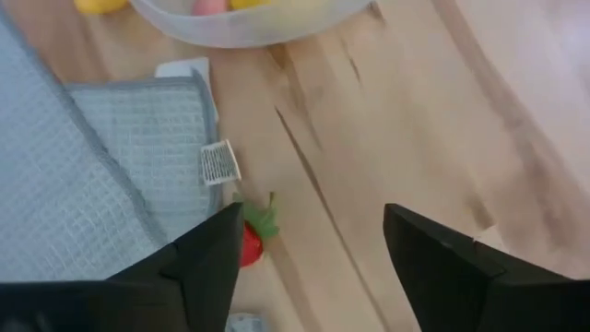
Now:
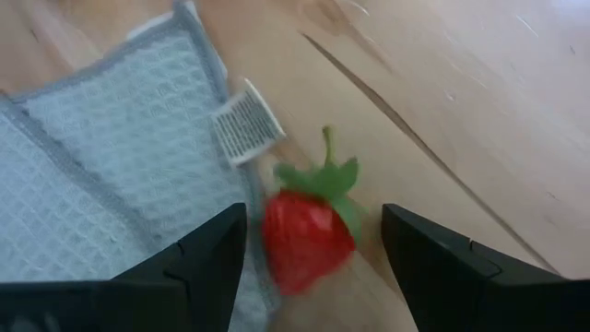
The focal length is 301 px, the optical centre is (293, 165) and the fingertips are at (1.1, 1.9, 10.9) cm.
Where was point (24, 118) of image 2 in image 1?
[71, 104]
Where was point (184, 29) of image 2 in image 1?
[196, 87]
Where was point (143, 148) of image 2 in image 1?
[151, 153]
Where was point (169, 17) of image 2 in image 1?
[188, 74]
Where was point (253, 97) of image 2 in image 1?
[228, 149]
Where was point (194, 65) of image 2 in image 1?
[197, 110]
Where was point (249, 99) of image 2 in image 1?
[226, 148]
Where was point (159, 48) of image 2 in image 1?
[175, 92]
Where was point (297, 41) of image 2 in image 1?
[269, 111]
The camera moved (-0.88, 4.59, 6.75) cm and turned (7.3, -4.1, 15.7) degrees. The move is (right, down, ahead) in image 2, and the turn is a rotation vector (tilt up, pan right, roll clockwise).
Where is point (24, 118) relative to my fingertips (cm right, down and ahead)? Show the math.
Match in image 1: (71, 104)
Lens distortion: small
With the camera's turn undone = (71, 104) rotated by (-7.3, 4.1, -15.7) degrees = (101, 200)
Parallax in y = 200 - 118 = 82 px
Pixels from centre = 200 - 165 = 35 px
Depth = (focal length * move down - pixels from centre * move ahead) / parallax = (301 * 4.59 - 35 * 6.75) / 82 = (1381.59 - 236.25) / 82 = 1145.34 / 82 = 14.0 cm
Right of the camera: about -12.7 cm
Down from the camera: about -2.2 cm
Offset = (right, down, depth) - fingertips = (-12.7, -2.2, 14.0) - (1.1, 1.9, 10.9) = (-13.8, -4.1, 3.1) cm
Between the fingers? no
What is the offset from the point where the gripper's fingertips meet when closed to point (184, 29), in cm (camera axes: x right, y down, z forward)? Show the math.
Match in image 1: (196, 87)
Lens distortion: small
With the camera's turn undone = (196, 87) rotated by (-7.3, 4.1, -15.7) degrees = (209, 152)
Parallax in y = 152 - 29 = 123 px
Pixels from centre = 152 - 165 = -13 px
Depth = (focal length * move down - pixels from centre * move ahead) / parallax = (301 * 4.59 - (-13) * 6.75) / 123 = (1381.59 - (-87.75)) / 123 = 1469.34 / 123 = 11.9 cm
Right of the camera = (x - centre x) * depth / focal length = (184 - 293) * 11.9 / 301 = -4.3 cm
Down from the camera = (y - centre y) * depth / focal length = (29 - 165) * 11.9 / 301 = -5.4 cm
Offset = (right, down, depth) - fingertips = (-4.3, -5.4, 11.9) - (1.1, 1.9, 10.9) = (-5.4, -7.3, 1.0) cm
Between the fingers? no
